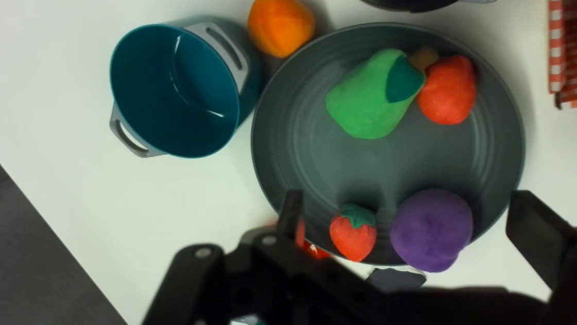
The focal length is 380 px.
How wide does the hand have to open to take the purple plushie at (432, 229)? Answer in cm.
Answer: ~6.7 cm.
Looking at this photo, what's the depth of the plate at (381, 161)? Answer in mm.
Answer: ~391 mm.
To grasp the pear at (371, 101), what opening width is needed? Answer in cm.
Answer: ~7.4 cm.
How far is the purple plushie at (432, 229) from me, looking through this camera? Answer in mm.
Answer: ~346 mm.
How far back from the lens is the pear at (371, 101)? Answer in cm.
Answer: ~29.4 cm.
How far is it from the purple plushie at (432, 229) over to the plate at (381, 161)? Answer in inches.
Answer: ~3.4 in.
